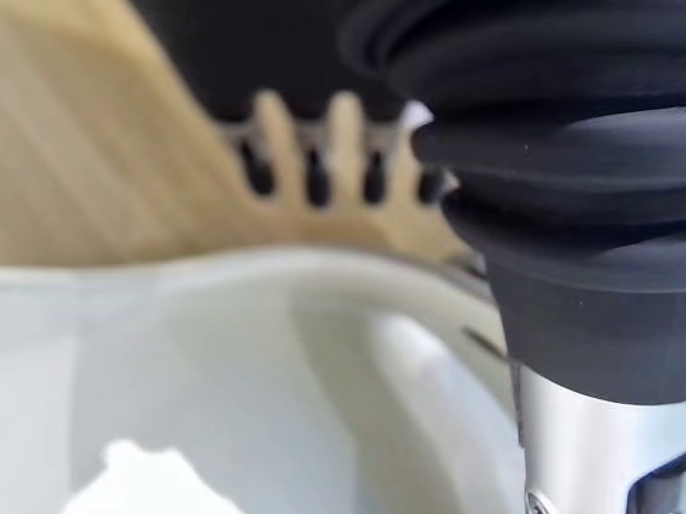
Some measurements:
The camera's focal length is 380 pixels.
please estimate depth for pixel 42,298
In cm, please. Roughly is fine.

23 centimeters

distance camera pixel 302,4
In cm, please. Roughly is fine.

9 centimeters

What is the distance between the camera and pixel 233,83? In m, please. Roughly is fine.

0.13 meters

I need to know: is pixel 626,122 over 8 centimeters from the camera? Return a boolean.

false

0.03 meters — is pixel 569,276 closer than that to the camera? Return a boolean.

false

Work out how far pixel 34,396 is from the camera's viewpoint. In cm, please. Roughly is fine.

21 centimeters

